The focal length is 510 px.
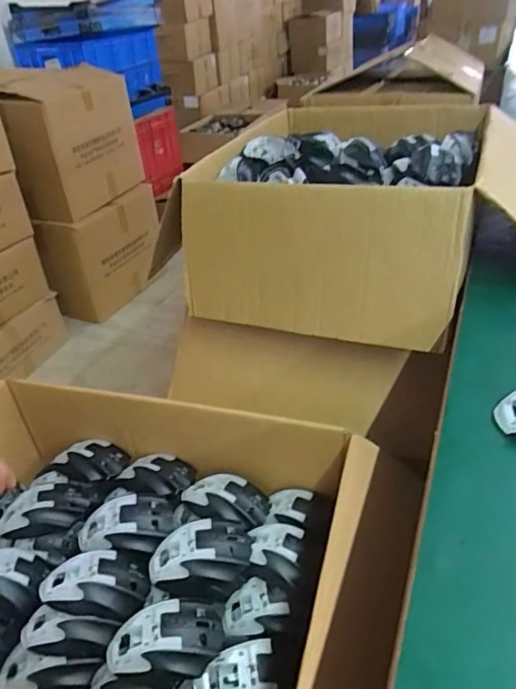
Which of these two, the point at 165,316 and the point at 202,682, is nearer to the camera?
the point at 202,682

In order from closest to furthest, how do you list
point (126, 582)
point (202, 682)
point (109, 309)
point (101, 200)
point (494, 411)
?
point (494, 411) < point (202, 682) < point (126, 582) < point (101, 200) < point (109, 309)

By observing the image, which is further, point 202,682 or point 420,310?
point 420,310

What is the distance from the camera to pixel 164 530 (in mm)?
620

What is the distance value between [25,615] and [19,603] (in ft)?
0.056

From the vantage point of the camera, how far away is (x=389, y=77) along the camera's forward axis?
3.699 feet

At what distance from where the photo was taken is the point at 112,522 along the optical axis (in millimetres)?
618

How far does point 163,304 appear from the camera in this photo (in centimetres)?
201.2

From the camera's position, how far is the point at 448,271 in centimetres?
58.6

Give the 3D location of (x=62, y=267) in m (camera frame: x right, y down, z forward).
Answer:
(-0.734, -0.290, 1.899)

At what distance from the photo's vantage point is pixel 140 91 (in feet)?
7.597

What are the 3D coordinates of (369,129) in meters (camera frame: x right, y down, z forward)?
(0.213, -0.412, 0.971)

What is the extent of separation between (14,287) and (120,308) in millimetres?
478

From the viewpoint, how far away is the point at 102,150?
1.781 metres

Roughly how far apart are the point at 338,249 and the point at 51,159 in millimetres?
1394

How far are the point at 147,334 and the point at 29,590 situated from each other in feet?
4.349

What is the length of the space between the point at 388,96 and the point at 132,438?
0.857 meters

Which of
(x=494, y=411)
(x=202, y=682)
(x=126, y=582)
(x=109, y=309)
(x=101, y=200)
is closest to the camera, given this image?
(x=494, y=411)

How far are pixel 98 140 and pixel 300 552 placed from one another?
162.7cm

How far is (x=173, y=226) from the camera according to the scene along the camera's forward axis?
29.28 inches

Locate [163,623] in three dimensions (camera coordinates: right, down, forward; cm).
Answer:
(-9.7, 28.6, 52.0)

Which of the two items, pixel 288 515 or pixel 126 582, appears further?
pixel 288 515

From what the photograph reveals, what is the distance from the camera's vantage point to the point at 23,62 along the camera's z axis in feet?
7.041
